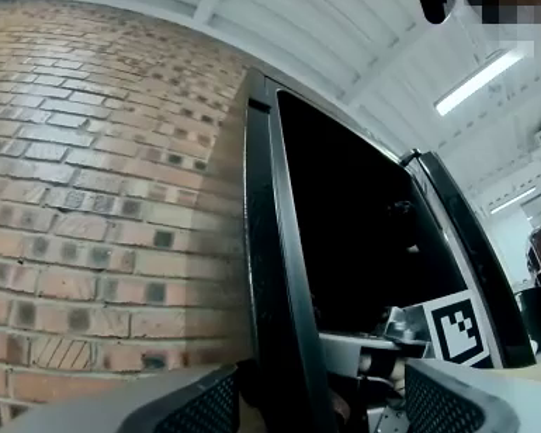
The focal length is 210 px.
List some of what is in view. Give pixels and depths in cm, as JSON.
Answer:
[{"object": "fridge door", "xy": [285, 317], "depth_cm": 9.4}]

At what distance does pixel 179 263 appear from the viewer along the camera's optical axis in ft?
1.456

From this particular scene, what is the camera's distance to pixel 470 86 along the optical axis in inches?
52.28

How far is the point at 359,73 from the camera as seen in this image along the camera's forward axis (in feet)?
5.921

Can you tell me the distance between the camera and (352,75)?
1.823m

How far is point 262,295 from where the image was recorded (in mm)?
97

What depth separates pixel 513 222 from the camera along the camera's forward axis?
110.25 inches

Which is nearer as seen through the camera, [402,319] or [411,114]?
[402,319]

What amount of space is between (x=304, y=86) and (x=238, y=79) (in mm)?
754

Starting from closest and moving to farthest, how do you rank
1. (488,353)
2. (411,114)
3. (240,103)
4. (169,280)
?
(488,353)
(240,103)
(169,280)
(411,114)

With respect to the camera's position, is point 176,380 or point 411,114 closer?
point 176,380

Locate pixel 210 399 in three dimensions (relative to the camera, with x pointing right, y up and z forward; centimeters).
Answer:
(-3.0, -7.3, 7.0)

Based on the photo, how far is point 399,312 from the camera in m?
0.147

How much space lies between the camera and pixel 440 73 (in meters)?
1.597

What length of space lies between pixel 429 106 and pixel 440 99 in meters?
0.438

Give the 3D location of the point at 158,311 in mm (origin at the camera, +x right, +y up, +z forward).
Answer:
(-221, -169, 375)

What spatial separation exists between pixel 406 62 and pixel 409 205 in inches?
86.15

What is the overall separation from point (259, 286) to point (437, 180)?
0.412 meters
